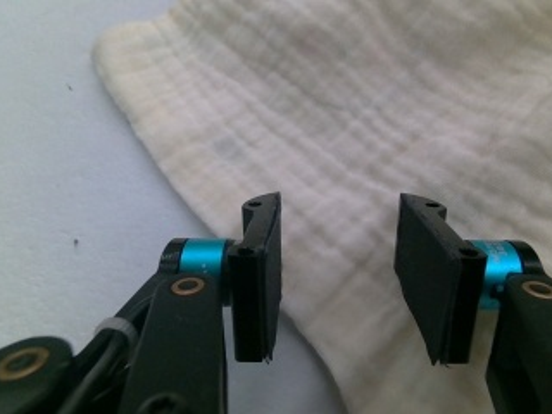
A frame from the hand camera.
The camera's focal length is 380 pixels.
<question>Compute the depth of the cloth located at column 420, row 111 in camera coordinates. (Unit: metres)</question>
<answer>0.123 metres</answer>
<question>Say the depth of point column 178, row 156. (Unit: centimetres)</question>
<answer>13.4 centimetres</answer>
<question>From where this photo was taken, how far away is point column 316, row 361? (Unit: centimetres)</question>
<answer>9.5 centimetres</answer>
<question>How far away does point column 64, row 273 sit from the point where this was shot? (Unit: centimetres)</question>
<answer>11.8 centimetres</answer>
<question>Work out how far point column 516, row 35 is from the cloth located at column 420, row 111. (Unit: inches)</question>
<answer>2.1 inches</answer>
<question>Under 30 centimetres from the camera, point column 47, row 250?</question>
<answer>yes</answer>
